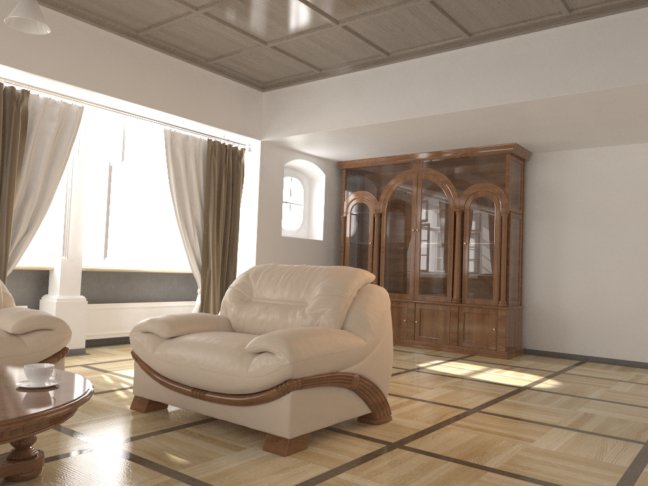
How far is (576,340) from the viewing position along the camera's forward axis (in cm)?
606

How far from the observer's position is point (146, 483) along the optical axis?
2229mm

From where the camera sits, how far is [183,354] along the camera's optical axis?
3038mm

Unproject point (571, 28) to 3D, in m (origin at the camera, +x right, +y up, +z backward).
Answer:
(1.93, 1.67, -4.37)

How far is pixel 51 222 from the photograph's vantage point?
497 cm

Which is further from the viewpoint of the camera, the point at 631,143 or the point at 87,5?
the point at 631,143

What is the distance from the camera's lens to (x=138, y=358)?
3.32 m

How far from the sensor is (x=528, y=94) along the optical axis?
4.54 meters

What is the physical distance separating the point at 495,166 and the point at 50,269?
15.2ft

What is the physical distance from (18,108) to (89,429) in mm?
2736

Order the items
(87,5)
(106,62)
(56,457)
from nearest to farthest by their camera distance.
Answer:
(56,457) → (87,5) → (106,62)

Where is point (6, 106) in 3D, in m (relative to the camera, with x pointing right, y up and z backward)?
(-2.45, 1.05, -4.32)

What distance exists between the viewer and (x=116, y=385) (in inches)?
156

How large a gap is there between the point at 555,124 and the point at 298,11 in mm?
2586

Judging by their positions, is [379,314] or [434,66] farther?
[434,66]

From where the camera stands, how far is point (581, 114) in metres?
4.86

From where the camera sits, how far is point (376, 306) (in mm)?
3270

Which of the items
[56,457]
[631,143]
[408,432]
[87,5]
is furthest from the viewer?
[631,143]

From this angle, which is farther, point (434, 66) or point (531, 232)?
point (531, 232)

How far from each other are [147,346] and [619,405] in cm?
322

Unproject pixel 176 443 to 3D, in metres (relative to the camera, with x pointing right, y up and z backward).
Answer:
(-0.72, -0.98, -2.73)

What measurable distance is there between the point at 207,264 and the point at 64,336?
261 cm

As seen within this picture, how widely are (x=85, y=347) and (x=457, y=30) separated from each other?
4326 millimetres
